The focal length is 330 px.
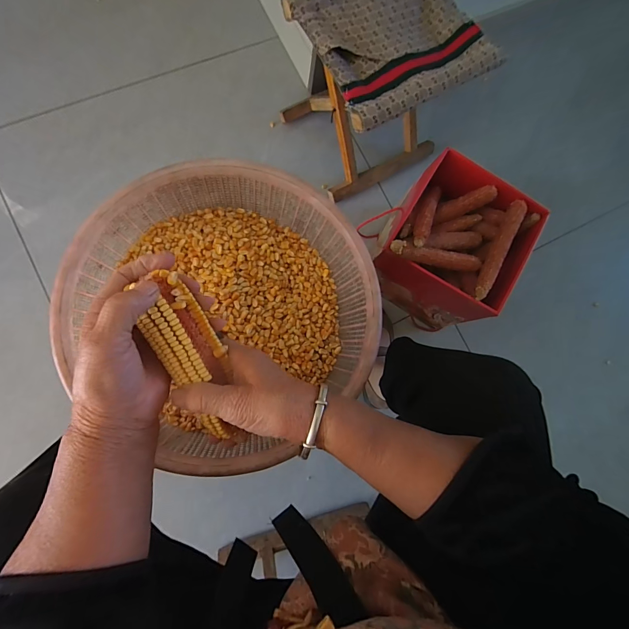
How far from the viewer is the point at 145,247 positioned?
43.4 centimetres

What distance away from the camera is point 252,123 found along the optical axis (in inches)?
32.31

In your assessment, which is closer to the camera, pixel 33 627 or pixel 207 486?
pixel 33 627

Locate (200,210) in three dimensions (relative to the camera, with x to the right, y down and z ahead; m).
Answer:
(-0.159, -0.145, 0.466)

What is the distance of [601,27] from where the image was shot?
915mm

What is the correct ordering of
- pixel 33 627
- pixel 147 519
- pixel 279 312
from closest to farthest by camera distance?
pixel 33 627 → pixel 147 519 → pixel 279 312

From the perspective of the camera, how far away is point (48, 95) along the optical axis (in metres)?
0.763

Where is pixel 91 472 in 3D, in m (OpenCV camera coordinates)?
(-0.155, 0.110, 0.232)

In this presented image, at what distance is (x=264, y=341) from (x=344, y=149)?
51.9 centimetres

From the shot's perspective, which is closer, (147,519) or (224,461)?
(147,519)

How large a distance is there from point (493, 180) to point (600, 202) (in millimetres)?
548

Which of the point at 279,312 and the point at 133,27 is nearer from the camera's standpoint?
the point at 279,312

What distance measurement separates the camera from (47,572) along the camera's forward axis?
0.696 feet

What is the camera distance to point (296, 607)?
11.49 inches

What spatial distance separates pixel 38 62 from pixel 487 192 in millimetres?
1035

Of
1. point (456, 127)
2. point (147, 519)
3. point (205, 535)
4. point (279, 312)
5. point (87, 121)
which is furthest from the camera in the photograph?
point (456, 127)

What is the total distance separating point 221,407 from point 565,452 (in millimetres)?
1431

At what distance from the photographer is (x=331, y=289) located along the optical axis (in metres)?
0.492

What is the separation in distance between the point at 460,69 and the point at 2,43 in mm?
1011

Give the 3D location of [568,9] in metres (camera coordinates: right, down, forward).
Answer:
(0.661, -0.795, 0.869)

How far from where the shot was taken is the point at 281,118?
806 mm

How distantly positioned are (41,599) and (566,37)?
56.87 inches

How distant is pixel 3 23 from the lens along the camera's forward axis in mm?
771
